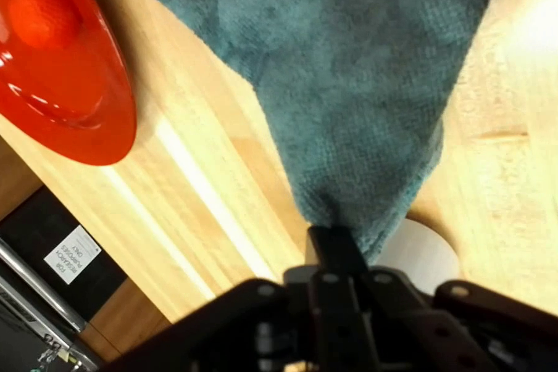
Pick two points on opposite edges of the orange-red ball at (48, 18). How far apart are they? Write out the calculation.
Physical size ~ 4.5 cm
Opposite edges: (7, 18), (79, 18)
Apparent size = 79 - 7 = 72 px
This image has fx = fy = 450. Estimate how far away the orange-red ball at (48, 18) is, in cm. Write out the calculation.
Distance from the camera = focal length * physical size / apparent size = 450 * 4.5 / 72 = 28.1 cm
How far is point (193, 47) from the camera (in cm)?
28.1
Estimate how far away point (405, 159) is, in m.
0.158
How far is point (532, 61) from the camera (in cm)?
18.7
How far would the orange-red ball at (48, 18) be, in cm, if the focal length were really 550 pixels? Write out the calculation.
Distance from the camera = focal length * physical size / apparent size = 550 * 4.5 / 72 = 34.4 cm
